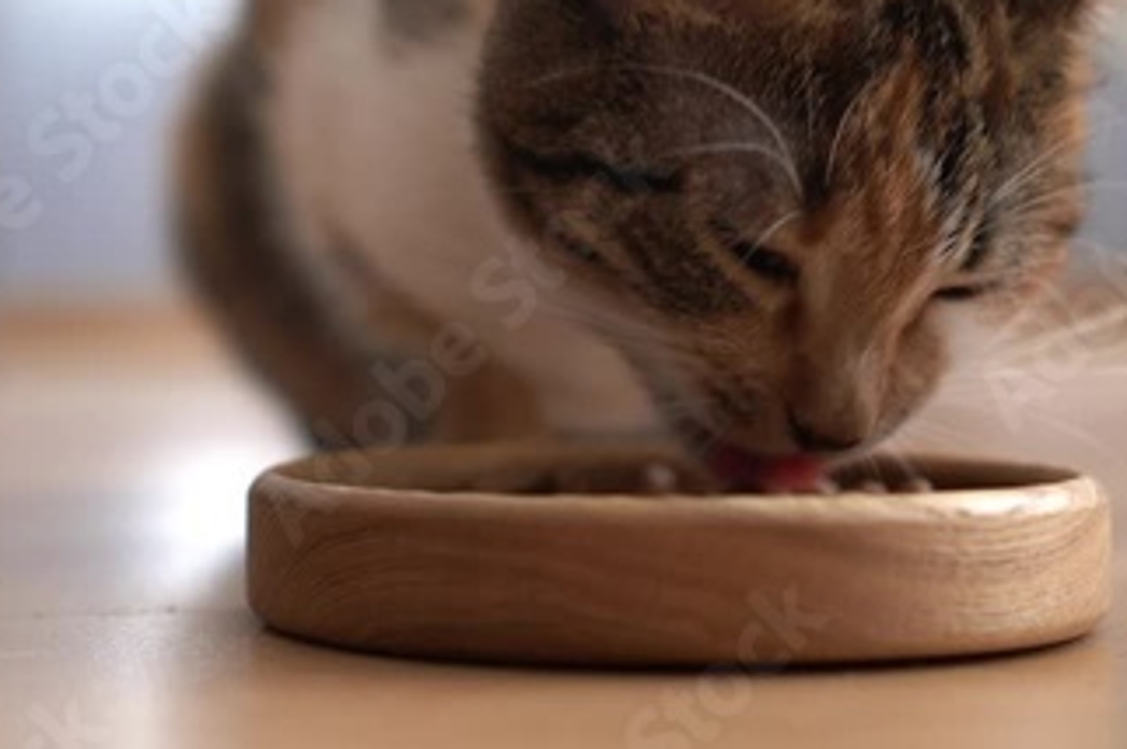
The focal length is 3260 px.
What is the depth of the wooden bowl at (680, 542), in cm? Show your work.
Endpoints: (247, 537), (1113, 564)
Physical span ≈ 13.2 cm
Span in the image = √((1113 − 247)² + (564 − 537)²) = 866 px
Distance from the camera = focal length × physical span ÷ span in the image = 3260 × 13.2 ÷ 866 = 49.7 cm
